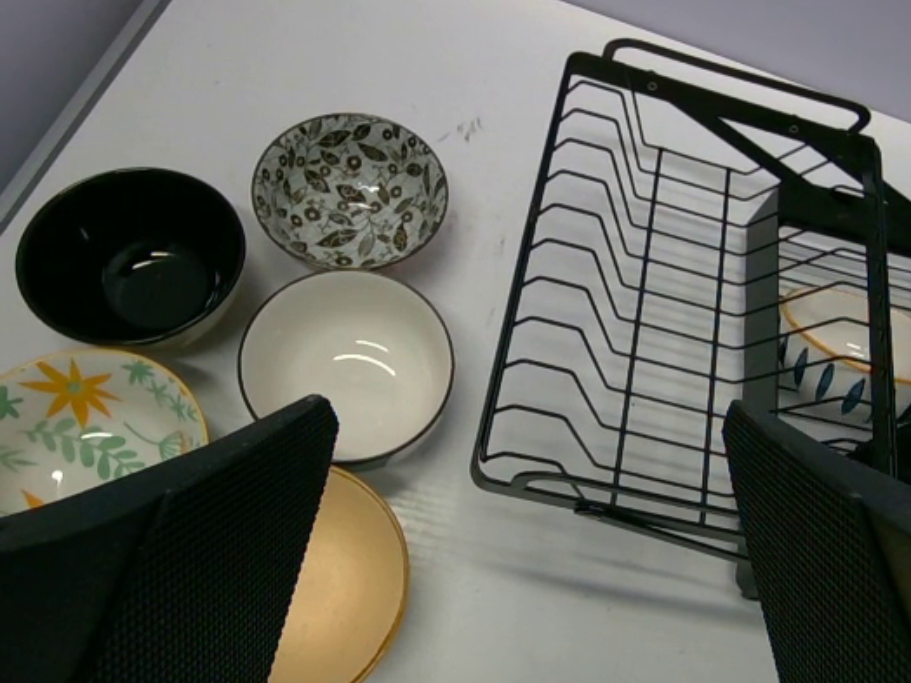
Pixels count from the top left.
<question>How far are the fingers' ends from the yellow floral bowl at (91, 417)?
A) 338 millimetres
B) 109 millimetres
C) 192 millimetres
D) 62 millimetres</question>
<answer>A</answer>
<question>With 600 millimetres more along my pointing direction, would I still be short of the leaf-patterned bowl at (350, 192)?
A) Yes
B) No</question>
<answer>B</answer>
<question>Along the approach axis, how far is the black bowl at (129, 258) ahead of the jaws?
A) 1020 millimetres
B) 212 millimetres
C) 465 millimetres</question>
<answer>B</answer>
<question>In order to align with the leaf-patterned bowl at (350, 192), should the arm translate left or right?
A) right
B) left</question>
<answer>B</answer>
